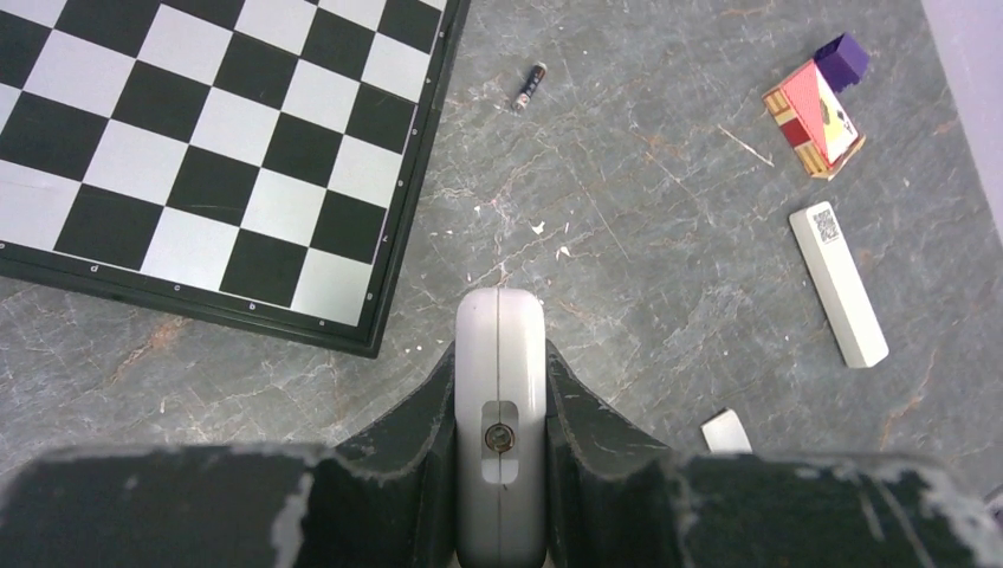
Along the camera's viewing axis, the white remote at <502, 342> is 9.0 cm out.
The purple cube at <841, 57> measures 4.5 cm across.
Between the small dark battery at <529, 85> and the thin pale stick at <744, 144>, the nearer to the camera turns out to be the small dark battery.
